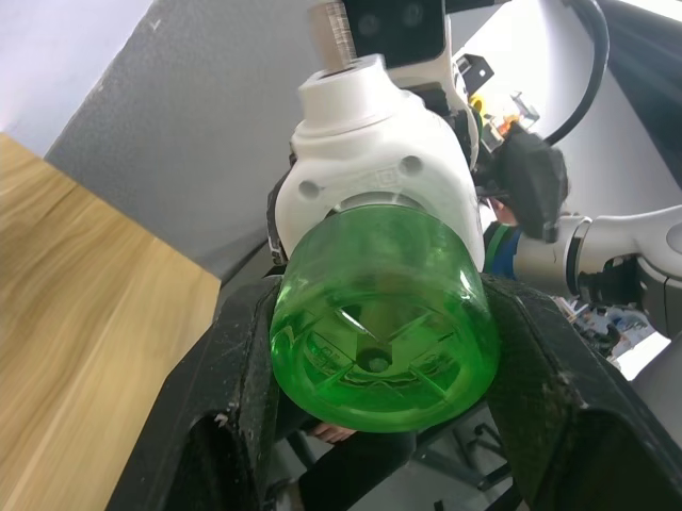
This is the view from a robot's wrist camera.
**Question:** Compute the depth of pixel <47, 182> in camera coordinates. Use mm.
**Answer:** It's about 474 mm away.

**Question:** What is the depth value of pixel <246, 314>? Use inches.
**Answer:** Approximately 3.0 in.

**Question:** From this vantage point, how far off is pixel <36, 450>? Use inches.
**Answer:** I'd say 10.8 in.

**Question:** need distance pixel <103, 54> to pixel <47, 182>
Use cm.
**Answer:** 22.5 cm or so.

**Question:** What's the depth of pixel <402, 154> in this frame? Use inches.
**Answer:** Close to 3.9 in.

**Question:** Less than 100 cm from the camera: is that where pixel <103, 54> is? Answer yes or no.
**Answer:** yes

